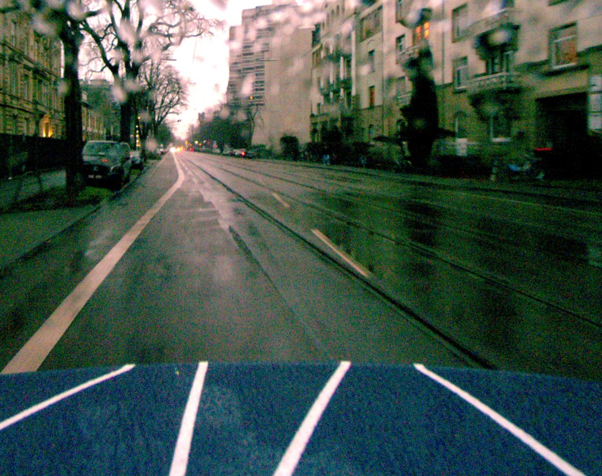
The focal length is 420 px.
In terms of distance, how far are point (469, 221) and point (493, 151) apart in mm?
19409

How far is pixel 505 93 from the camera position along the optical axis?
24.8 metres

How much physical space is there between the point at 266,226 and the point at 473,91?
23070 mm

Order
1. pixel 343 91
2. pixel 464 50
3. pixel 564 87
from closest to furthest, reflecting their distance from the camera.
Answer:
pixel 564 87
pixel 464 50
pixel 343 91

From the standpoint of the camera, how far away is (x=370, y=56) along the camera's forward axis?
40992mm

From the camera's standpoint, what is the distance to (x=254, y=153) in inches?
2303

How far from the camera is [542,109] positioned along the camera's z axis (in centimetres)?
2427

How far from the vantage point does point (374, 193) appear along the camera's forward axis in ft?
50.3

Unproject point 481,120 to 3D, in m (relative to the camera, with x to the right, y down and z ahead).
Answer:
(10.62, -7.28, 27.70)

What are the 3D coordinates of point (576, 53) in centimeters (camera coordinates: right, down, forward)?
(1421, -989, 2453)

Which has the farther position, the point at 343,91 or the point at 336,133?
the point at 343,91

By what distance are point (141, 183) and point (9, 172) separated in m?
5.80

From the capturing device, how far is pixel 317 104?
183 ft

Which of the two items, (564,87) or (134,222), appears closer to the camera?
(134,222)

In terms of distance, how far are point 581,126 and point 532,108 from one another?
2.65m

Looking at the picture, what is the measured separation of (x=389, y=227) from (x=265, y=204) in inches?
151

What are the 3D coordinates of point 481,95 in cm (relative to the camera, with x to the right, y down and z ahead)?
(1018, -836, 2611)

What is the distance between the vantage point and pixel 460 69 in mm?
30028

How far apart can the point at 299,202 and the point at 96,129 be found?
61.0m

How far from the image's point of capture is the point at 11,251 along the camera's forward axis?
6.30 m

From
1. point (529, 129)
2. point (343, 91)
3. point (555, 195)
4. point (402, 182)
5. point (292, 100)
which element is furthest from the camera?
point (292, 100)

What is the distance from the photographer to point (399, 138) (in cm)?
3112

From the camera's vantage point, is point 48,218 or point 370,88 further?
point 370,88
